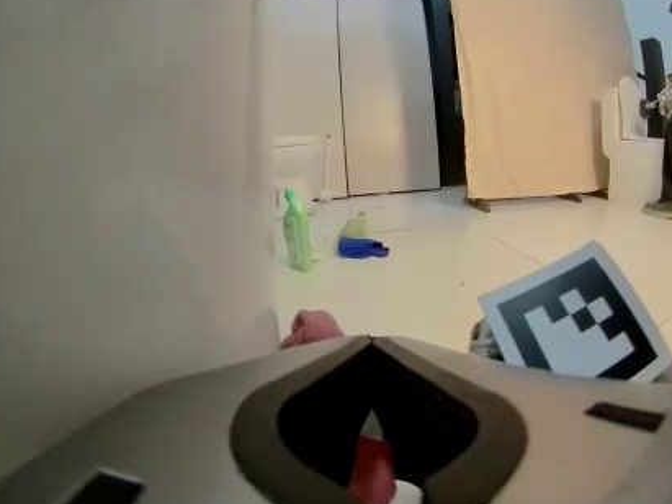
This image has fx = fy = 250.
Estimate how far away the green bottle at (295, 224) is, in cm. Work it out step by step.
True size ≈ 21.4 cm
Edges: (291, 191), (302, 270)
Size in the image = √((302 - 291)² + (270 - 191)²) = 80 px
Depth = focal length · true size / size in the image = 250 · 21.4 / 80 = 66.9 cm
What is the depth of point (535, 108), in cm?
120.1
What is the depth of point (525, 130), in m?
1.222
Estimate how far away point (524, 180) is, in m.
1.283
